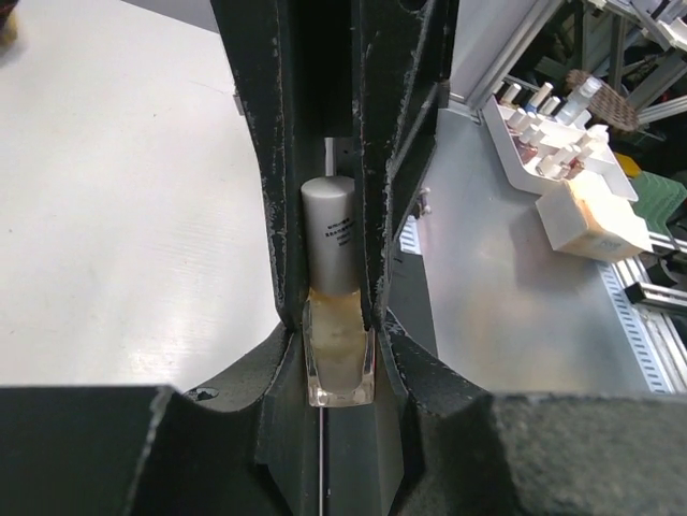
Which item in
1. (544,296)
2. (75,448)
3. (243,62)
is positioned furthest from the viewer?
(544,296)

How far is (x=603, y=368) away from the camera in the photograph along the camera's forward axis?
21.98 inches

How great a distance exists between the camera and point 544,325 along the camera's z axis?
56.0 centimetres

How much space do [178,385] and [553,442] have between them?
0.370 m

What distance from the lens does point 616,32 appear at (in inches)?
83.72

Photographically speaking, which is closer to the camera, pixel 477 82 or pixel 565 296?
pixel 565 296

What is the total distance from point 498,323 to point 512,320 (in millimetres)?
24

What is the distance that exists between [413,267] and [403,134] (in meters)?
0.410

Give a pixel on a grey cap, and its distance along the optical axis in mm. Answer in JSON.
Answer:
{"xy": [327, 242], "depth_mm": 108}

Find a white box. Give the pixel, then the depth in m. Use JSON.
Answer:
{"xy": [589, 221], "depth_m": 0.600}

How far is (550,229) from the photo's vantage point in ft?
2.172

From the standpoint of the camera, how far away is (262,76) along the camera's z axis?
3.98 inches

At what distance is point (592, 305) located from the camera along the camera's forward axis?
0.620 m

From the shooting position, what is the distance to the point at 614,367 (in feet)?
1.862

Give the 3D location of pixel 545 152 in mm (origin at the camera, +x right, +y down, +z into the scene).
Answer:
(353, -198, 739)

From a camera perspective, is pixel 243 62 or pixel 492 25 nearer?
pixel 243 62

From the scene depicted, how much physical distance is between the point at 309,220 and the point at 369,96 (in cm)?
3.3

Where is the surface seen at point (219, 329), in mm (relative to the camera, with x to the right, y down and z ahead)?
(-119, 61, 394)

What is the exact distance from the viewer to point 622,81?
228.6 cm

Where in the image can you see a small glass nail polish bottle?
[341,361]
